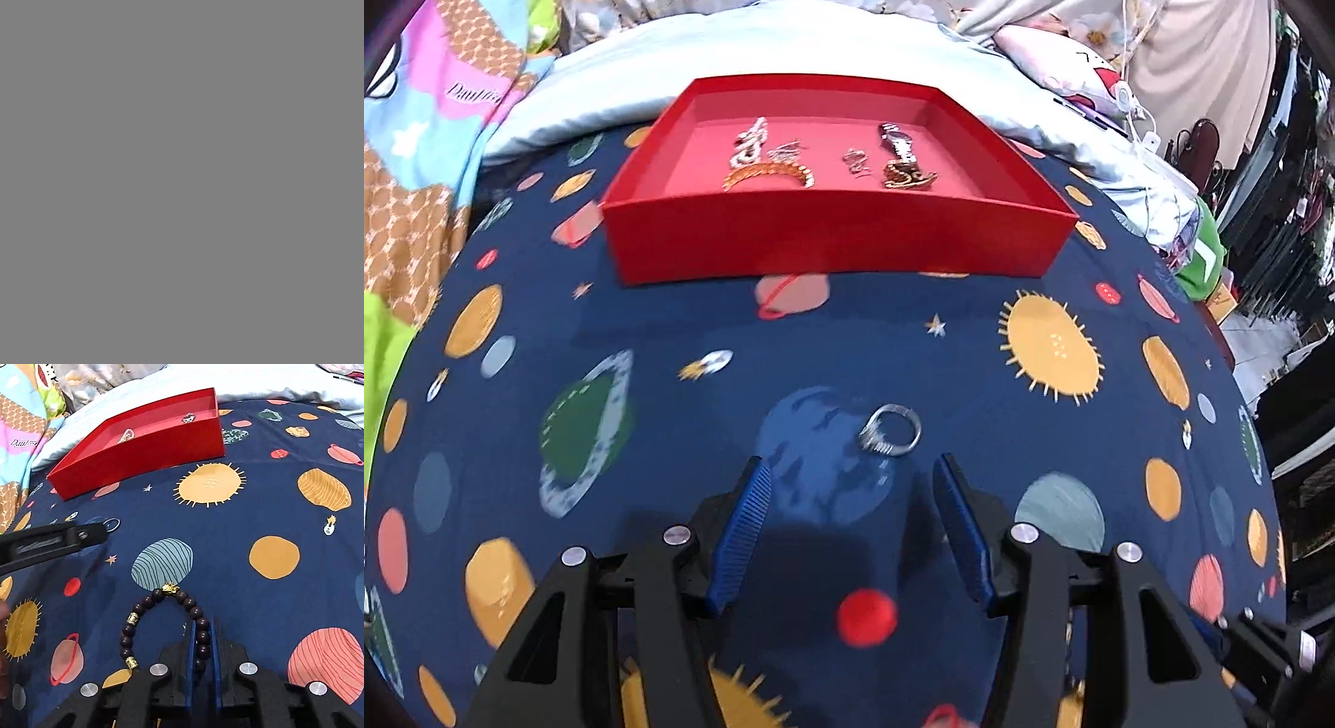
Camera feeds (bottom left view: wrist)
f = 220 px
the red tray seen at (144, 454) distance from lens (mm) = 244
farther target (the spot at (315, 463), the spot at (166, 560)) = spot at (315, 463)
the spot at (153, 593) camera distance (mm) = 145
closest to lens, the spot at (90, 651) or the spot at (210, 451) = spot at (90, 651)
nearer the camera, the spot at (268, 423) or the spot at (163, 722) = spot at (163, 722)
